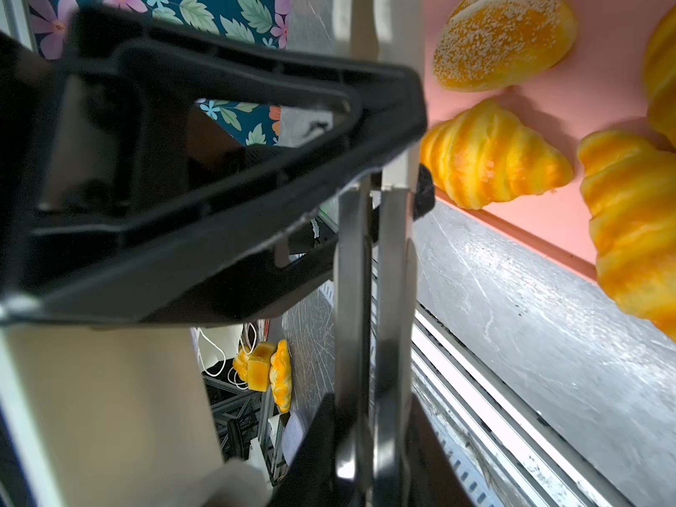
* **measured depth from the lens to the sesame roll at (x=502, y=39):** 0.18 m
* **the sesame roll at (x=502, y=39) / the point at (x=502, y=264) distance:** 0.17 m
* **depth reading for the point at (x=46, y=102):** 0.07 m
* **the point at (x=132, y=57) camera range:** 0.07 m
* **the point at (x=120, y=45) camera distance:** 0.08 m
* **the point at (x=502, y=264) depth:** 0.25 m
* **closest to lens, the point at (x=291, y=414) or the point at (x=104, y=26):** the point at (x=104, y=26)
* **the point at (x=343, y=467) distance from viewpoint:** 0.08 m
